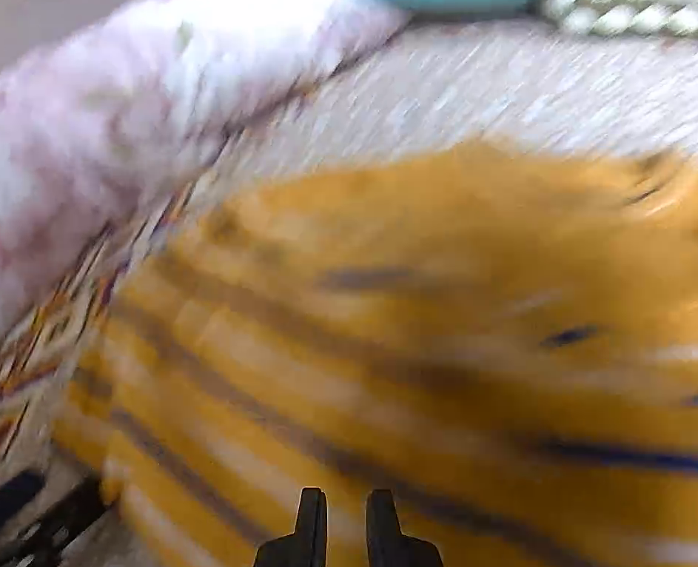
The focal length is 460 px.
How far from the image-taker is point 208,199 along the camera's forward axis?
16.80 inches

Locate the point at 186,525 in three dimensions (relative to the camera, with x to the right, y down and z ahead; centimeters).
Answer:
(-6.3, 9.0, 14.7)

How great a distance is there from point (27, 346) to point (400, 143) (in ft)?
1.319

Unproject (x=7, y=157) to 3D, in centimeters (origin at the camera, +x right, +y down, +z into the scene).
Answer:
(-36.0, -16.0, 37.7)

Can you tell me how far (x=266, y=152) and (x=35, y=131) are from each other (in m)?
0.261

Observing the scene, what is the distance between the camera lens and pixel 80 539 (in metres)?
0.169

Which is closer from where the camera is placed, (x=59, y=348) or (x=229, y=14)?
(x=59, y=348)

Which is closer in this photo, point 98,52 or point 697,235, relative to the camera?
point 697,235

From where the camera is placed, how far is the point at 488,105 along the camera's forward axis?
38.5 cm

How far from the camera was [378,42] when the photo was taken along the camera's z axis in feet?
2.449

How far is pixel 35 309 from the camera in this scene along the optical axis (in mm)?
428

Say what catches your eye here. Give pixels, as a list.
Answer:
- sweater (534, 407)

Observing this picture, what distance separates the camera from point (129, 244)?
0.428m

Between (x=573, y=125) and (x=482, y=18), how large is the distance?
1.969ft

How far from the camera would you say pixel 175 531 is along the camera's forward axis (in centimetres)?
14.8

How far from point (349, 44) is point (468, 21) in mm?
289

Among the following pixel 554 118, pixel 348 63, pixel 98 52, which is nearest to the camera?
pixel 554 118

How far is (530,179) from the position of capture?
9.83 inches
